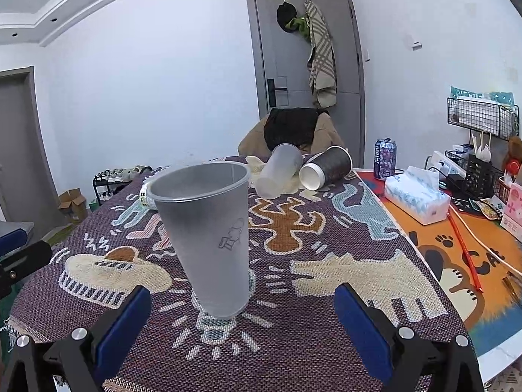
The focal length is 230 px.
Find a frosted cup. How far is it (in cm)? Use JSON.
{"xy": [200, 201], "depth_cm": 15.5}
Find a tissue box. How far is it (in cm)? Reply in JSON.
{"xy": [413, 191], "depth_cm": 36.4}
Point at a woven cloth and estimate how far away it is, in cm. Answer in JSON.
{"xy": [278, 376], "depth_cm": 16.9}
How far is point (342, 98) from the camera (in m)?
1.576
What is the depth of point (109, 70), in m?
1.613
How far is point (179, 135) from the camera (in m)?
1.897
